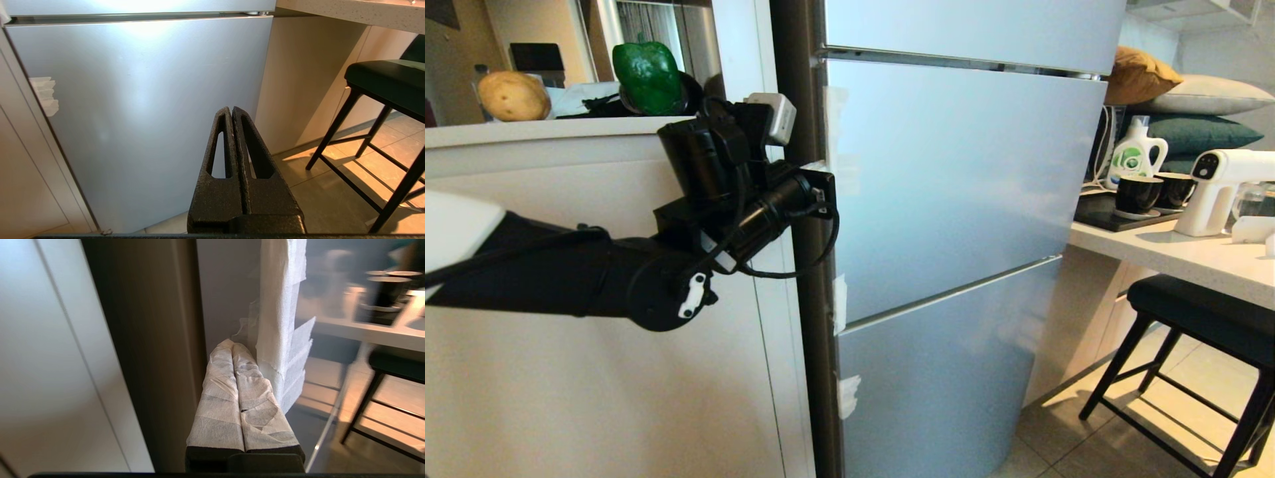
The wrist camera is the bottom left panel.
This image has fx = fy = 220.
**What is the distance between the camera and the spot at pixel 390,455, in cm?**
117.7 cm

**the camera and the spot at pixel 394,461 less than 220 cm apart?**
yes

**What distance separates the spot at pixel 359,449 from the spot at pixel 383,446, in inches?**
5.7 in

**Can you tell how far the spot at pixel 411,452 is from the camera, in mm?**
1189 mm

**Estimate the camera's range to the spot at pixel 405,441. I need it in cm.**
125.2 cm

